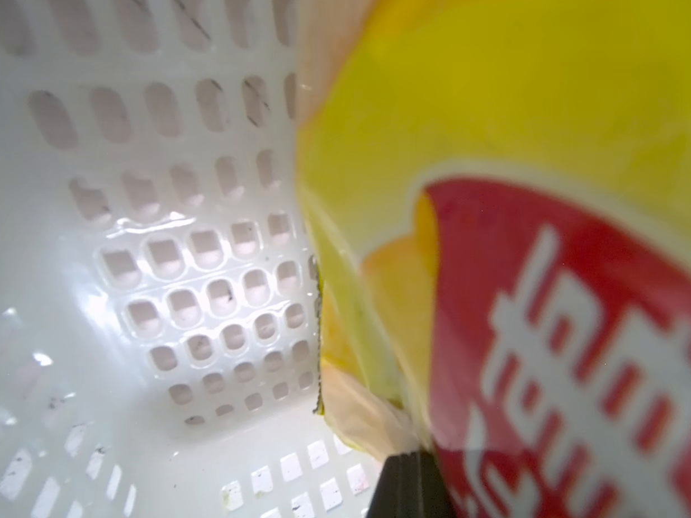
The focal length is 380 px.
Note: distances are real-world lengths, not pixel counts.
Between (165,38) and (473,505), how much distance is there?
0.113 meters

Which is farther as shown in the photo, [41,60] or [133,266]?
[133,266]

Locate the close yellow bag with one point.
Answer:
[634,112]

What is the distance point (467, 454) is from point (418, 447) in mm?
20

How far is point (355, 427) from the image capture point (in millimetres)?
117

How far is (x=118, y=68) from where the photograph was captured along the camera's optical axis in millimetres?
89

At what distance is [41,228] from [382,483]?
0.096m

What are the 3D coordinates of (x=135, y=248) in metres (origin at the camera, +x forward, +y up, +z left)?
(0.113, 0.002, 0.055)

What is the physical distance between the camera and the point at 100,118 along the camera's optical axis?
93mm

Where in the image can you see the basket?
(70, 285)

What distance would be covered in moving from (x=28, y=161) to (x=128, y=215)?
2.1 centimetres

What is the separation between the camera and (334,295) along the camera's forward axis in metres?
0.100

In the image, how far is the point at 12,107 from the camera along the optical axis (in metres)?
0.088

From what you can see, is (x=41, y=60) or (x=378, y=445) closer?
(x=41, y=60)

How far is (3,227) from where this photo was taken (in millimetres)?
95

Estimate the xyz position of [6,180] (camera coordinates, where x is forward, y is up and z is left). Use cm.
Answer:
(9.2, 1.5, 6.9)

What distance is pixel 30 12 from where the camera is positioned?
0.266ft

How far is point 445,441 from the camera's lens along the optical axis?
0.077 meters
